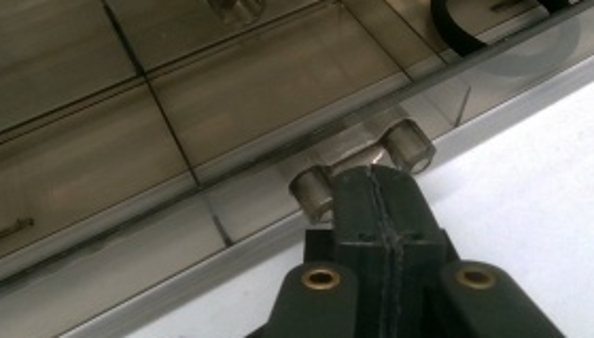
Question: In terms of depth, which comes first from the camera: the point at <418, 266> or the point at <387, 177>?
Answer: The point at <418, 266>

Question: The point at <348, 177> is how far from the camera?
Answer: 92mm

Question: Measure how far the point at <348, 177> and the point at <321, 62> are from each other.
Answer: 70mm

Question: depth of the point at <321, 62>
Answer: 152mm

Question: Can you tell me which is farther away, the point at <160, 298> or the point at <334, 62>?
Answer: The point at <334, 62>

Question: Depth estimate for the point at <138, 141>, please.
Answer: 142mm

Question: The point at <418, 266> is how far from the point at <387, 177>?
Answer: 26mm

